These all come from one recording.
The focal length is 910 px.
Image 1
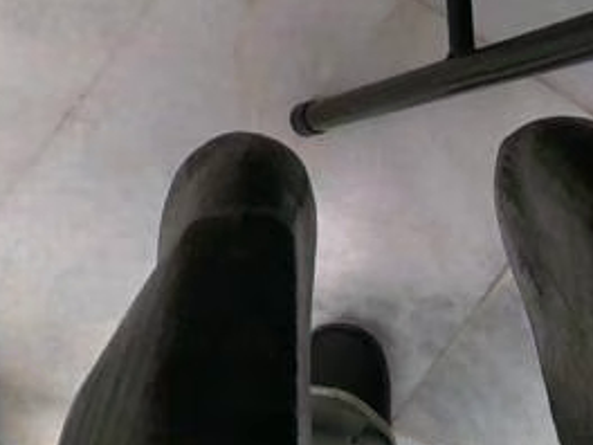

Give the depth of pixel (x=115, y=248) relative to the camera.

65.4 centimetres

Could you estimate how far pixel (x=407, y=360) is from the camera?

64.8 centimetres

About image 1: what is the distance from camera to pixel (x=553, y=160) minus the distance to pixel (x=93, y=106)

-56.2 centimetres

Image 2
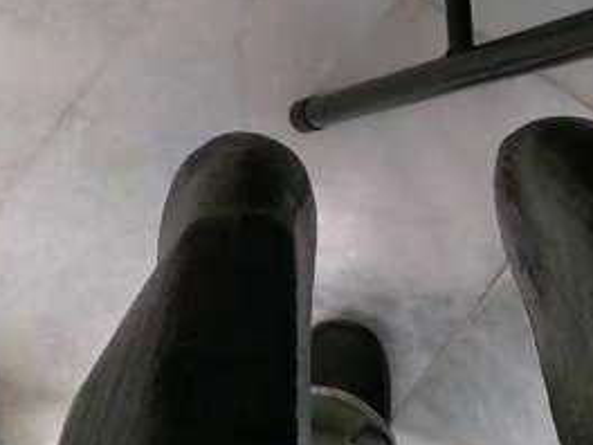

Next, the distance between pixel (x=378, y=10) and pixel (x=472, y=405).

28.3 centimetres

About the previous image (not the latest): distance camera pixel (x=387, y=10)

63.4 centimetres

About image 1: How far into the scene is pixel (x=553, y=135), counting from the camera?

9.8 centimetres

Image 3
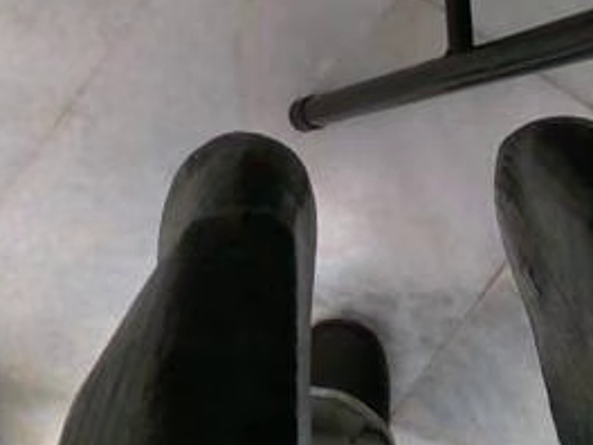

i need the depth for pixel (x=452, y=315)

64.4 centimetres

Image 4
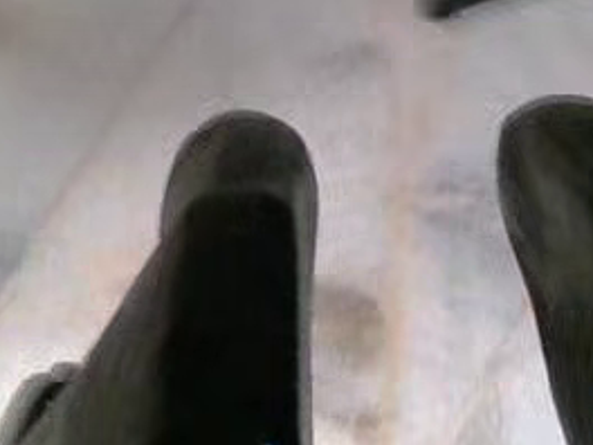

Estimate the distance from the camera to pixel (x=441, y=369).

65.5 centimetres

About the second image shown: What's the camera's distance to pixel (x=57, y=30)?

65.4 centimetres

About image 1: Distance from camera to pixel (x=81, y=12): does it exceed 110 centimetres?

no

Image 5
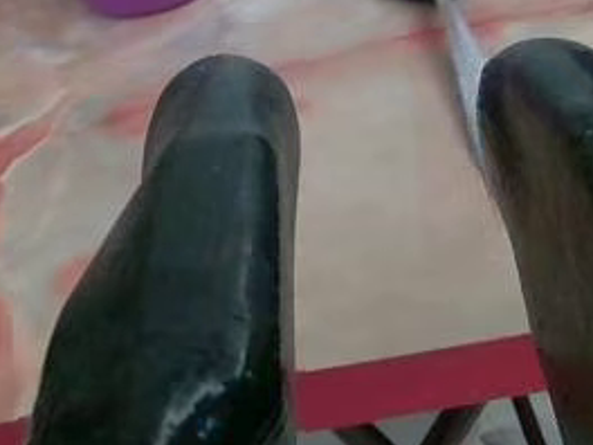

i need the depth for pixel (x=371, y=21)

32.1 centimetres

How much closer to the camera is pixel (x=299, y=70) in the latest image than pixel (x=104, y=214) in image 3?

35.4 centimetres

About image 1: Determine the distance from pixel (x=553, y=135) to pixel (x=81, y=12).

60.3 centimetres

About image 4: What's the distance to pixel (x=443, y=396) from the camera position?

65.6 centimetres

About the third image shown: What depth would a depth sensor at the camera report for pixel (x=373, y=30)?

63.2 centimetres

